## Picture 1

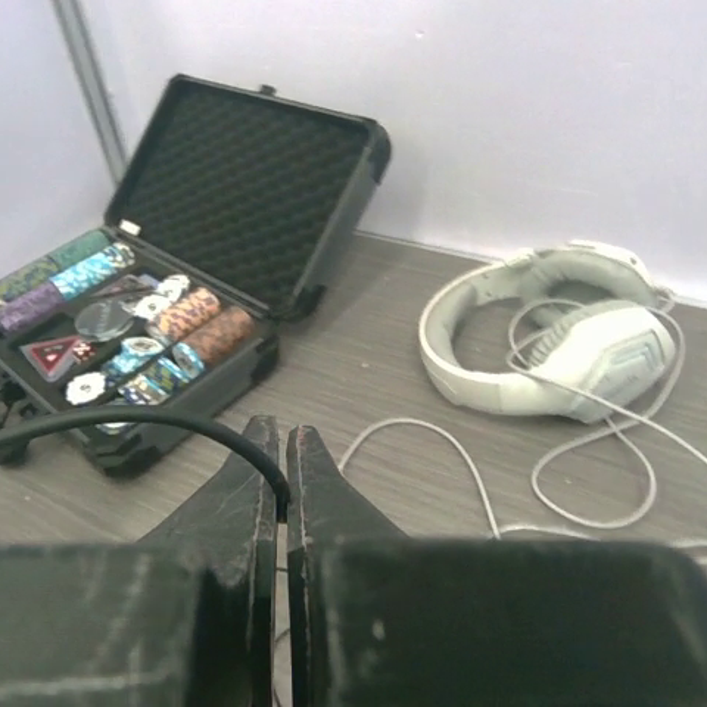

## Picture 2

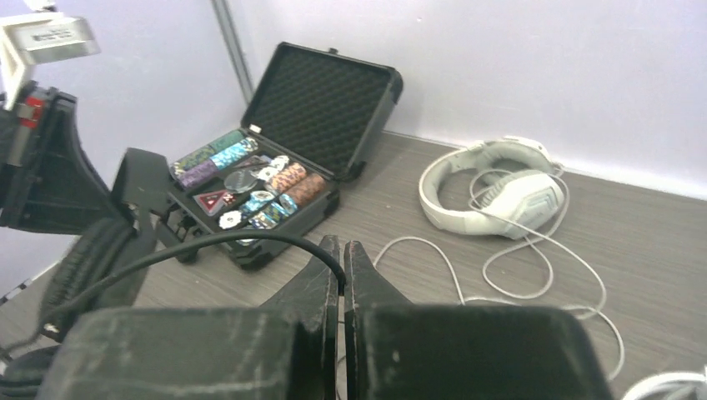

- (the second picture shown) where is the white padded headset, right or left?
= right
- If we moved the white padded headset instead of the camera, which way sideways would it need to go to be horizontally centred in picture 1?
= left
